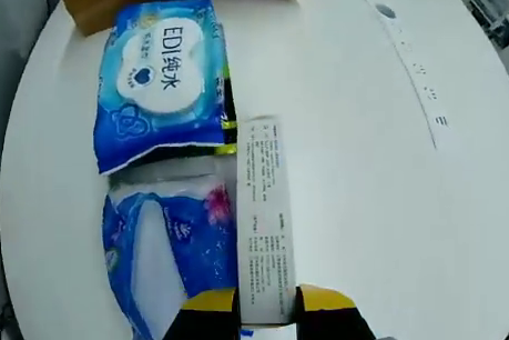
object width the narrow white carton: 27 millimetres
